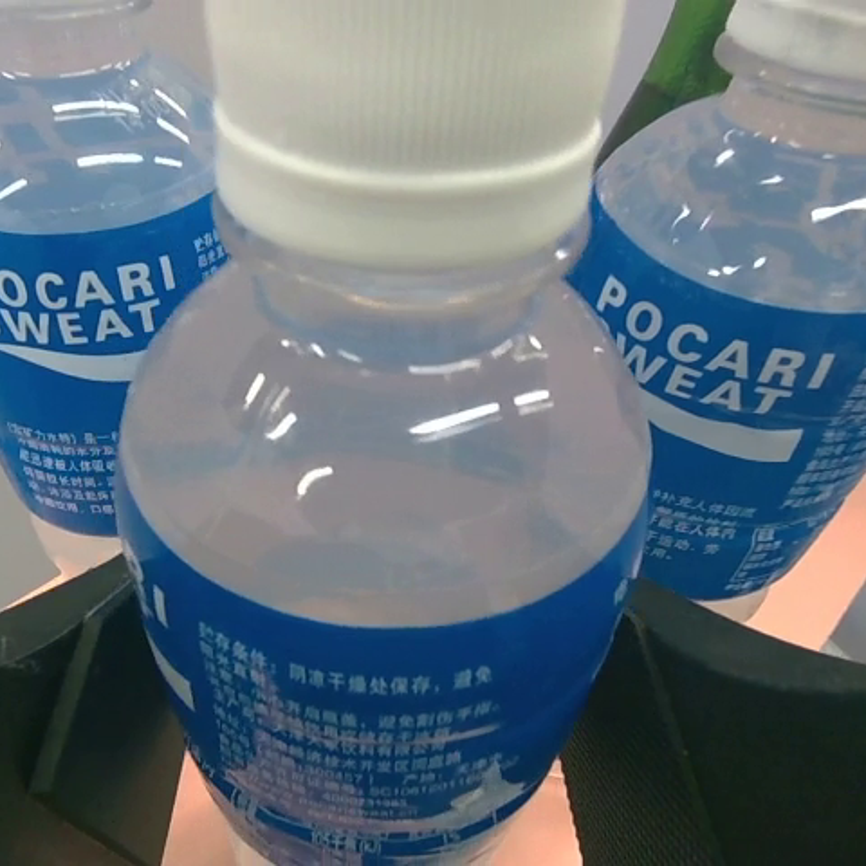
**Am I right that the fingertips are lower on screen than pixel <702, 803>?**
No

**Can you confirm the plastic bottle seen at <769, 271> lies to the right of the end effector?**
Yes

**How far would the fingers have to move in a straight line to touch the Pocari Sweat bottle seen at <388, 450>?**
8.9 cm

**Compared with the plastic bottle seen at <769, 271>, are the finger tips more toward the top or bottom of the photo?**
Bottom

